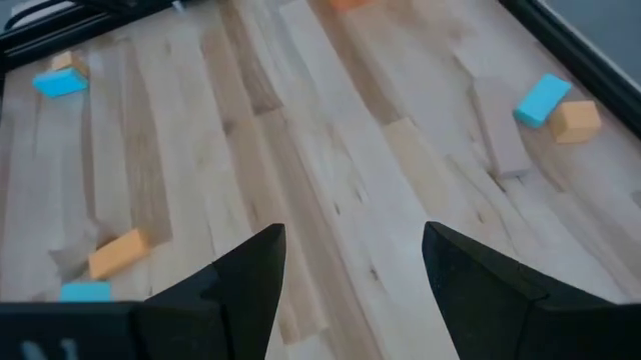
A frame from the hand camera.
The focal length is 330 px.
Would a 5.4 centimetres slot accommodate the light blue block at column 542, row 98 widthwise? Yep
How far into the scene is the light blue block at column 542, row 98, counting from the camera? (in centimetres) The depth is 34.6 centimetres.
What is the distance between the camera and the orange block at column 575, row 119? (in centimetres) About 31.5 centimetres.
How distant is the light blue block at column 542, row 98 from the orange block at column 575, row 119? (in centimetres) About 4.4 centimetres.
